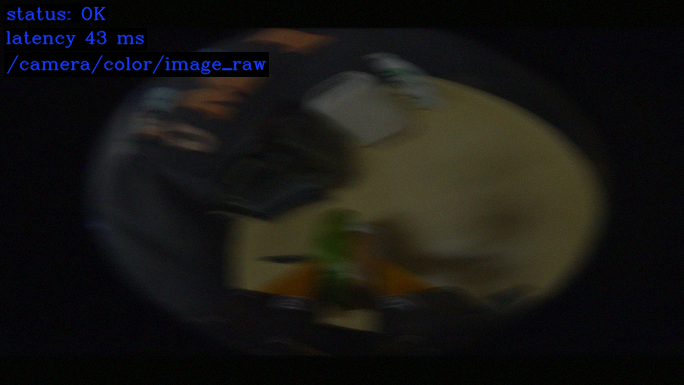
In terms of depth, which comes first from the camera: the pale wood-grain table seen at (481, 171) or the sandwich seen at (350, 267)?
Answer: The sandwich.
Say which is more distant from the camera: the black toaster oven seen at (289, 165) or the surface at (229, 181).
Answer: The surface at (229, 181).
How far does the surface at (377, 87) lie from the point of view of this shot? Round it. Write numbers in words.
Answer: Twenty-one centimetres.
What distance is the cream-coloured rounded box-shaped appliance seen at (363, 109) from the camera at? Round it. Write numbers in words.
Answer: Twenty-five centimetres.
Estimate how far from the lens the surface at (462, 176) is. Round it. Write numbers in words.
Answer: Nineteen centimetres.
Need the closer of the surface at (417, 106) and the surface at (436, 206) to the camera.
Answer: The surface at (436, 206).
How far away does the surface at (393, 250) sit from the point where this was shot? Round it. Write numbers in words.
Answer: Twenty-two centimetres.
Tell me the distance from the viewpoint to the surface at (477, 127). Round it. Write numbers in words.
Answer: Nineteen centimetres.
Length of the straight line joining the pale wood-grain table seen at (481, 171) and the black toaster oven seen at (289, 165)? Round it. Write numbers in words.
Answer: Twenty-seven centimetres.
